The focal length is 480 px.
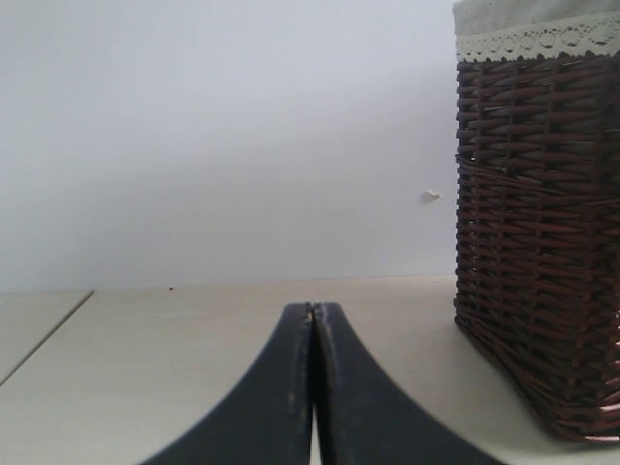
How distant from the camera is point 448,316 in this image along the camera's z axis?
23.18 inches

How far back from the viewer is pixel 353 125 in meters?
0.645

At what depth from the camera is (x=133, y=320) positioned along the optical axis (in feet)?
2.077

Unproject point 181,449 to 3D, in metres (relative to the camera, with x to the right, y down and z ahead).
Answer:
(-0.016, 0.030, 0.061)

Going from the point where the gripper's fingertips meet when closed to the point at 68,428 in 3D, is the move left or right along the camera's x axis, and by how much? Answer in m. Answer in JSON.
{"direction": "left", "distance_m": 0.221}

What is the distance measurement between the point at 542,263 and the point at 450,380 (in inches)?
6.32

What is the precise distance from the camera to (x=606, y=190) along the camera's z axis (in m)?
0.320

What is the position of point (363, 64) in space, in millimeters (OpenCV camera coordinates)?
(72, -190, 621)

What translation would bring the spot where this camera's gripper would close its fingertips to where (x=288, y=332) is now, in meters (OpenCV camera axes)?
(-0.006, -0.007, -0.022)

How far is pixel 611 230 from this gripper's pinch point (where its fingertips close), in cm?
28.7

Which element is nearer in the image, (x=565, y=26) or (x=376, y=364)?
(x=376, y=364)

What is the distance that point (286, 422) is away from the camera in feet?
0.223

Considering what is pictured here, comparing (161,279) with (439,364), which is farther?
(161,279)

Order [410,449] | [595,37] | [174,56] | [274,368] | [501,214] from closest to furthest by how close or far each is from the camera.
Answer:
1. [410,449]
2. [274,368]
3. [595,37]
4. [501,214]
5. [174,56]

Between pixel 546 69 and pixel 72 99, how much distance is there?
22.55 inches

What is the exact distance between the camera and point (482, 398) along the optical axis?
0.444 m

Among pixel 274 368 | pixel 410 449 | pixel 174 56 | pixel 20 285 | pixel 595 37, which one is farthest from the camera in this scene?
pixel 20 285

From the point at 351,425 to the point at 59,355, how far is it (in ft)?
1.949

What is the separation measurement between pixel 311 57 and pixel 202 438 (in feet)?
1.973

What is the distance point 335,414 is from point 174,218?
2.134 ft

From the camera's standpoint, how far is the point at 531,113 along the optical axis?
37.0 cm

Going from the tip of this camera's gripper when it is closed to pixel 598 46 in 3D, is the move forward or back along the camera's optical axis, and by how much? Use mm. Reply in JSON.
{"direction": "forward", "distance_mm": 180}

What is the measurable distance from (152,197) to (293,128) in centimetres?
22.4

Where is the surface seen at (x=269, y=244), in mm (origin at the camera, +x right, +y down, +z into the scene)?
(-56, 50, 699)

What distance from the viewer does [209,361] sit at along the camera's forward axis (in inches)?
20.81

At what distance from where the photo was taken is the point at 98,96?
64.2 cm

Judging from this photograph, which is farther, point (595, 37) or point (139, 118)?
point (139, 118)
